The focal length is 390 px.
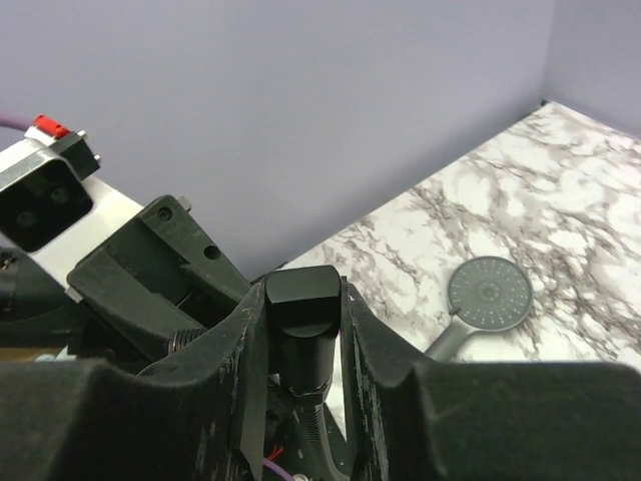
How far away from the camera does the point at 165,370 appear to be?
0.074m

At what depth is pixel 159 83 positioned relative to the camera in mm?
482

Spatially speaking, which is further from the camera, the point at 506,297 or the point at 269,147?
the point at 269,147

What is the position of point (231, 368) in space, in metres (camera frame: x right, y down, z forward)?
(-0.018, 0.025, 0.078)

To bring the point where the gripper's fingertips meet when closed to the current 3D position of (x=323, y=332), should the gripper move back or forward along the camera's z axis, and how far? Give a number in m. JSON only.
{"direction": "back", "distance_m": 0.018}

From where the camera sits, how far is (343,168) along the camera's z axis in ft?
2.309

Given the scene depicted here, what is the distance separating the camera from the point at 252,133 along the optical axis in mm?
581

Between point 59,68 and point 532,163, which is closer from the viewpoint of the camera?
point 59,68

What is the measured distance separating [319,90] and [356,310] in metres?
0.535

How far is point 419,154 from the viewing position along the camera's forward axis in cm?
77.4

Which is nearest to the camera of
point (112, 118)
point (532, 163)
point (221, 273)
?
point (221, 273)

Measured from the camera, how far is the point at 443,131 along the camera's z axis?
0.765 metres

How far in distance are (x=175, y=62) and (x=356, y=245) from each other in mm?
413

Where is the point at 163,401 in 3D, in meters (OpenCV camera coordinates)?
(-0.019, 0.019, 0.046)

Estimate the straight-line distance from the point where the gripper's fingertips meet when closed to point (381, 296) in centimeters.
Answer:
51.4

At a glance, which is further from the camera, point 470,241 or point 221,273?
point 470,241

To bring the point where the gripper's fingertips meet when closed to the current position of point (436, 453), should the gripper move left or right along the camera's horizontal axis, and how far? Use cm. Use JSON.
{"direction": "right", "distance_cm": 1.6}

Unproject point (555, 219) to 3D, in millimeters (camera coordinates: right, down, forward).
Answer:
(382, -37, 643)

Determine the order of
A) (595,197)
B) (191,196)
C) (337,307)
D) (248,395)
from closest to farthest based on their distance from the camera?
1. (248,395)
2. (337,307)
3. (191,196)
4. (595,197)

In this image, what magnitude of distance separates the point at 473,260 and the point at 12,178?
0.573 metres

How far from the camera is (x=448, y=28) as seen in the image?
0.624 metres

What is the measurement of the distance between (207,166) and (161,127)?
0.087m

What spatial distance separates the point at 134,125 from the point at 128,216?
0.341 meters

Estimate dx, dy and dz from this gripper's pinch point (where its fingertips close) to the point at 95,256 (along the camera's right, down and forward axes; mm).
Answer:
(-104, -13, 40)

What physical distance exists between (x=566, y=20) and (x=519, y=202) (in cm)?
34.6

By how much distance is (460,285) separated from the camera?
588 millimetres

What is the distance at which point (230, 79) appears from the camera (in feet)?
1.700
